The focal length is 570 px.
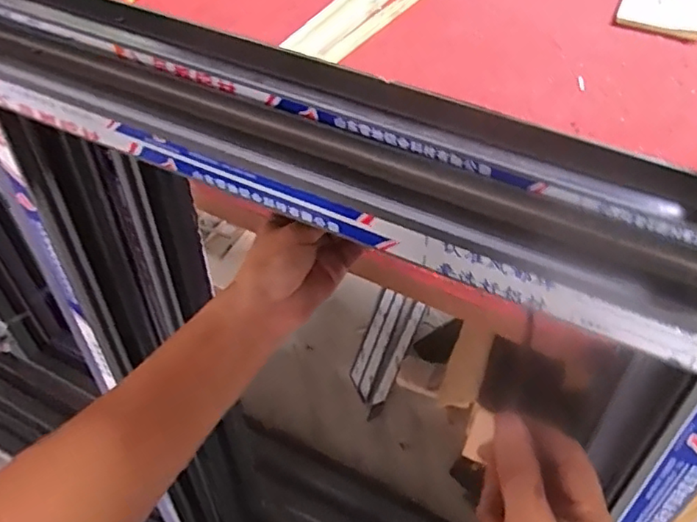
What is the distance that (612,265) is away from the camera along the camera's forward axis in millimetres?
360

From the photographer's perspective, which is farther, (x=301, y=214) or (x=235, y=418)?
(x=235, y=418)

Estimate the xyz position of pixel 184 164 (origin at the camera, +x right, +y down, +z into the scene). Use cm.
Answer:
(-11.6, -7.1, 42.8)

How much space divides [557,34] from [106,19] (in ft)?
3.024

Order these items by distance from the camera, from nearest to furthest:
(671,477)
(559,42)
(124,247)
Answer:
(671,477), (124,247), (559,42)

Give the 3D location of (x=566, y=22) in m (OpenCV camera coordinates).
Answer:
(0.475, -0.521, 1.160)

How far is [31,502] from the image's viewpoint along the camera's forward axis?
1.197 feet

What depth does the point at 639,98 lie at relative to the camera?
1009 mm

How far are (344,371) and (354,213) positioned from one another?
4.142ft

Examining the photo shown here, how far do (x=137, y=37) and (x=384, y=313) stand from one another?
3.960 feet

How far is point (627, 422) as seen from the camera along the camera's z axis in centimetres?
44.1

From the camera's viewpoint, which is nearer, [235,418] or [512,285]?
[512,285]

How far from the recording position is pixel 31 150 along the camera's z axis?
1.840 feet

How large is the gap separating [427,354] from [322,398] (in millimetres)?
301

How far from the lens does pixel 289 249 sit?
1.380 feet

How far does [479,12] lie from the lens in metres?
1.199

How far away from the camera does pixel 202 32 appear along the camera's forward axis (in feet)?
1.731

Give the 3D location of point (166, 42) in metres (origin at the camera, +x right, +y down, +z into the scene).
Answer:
(-0.165, -0.202, 0.537)

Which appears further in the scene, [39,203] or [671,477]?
[39,203]

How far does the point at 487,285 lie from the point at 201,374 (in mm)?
195

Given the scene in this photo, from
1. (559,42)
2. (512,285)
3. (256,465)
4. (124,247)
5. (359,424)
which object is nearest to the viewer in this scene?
(512,285)

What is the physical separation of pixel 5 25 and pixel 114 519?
44.2 cm

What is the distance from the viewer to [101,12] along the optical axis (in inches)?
22.17
